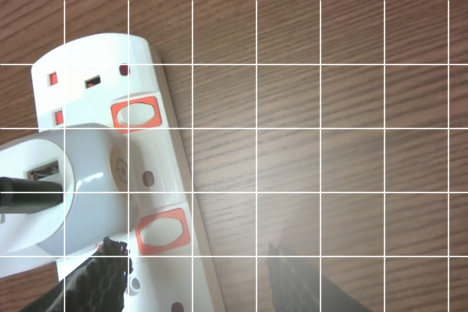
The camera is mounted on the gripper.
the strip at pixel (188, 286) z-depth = 114 millimetres
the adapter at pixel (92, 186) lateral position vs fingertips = 37 millimetres to the left
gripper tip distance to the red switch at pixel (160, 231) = 30 millimetres
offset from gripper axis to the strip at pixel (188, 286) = 6 millimetres to the left, then 25 millimetres down
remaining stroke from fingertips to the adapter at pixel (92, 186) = 8 millimetres
